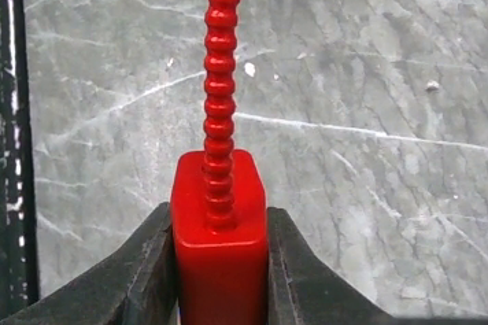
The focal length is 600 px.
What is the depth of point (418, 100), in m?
0.30
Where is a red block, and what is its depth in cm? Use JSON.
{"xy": [221, 258], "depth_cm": 11.2}
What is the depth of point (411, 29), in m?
0.31
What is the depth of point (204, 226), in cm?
11.5
